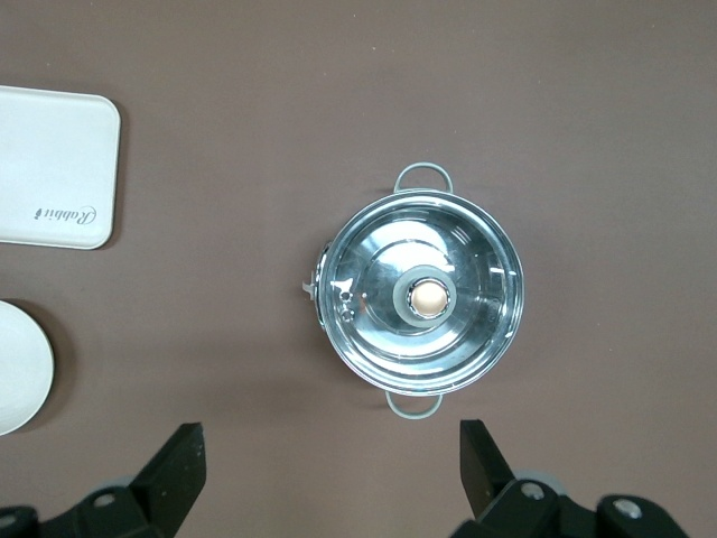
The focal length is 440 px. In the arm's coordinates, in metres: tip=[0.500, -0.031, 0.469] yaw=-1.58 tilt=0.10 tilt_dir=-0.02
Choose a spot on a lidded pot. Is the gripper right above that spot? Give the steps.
Lidded pot: at (422, 298)
Going straight down, the gripper lands at: (349, 317)
Error right in the image ≈ 0.079 m
Error up in the image ≈ 0.027 m
Image right, in the arm's axes = (cos(yaw), sin(yaw)) = (cos(-1.58), sin(-1.58)) = (-0.009, -1.000)
Image up, in the arm's axes = (-sin(yaw), cos(yaw)) = (1.000, -0.009)
Move = error right * image right + error up * image up = 0.079 * (-0.009, -1.000) + 0.027 * (1.000, -0.009) = (0.026, -0.079) m
New position = tip + move = (0.500, -0.031) + (0.026, -0.079) = (0.526, -0.110) m
Length of the move = sqrt(0.026^2 + (-0.079)^2) = 0.083 m
Lined up (within 0.02 m)? 0.083 >= 0.02, so no
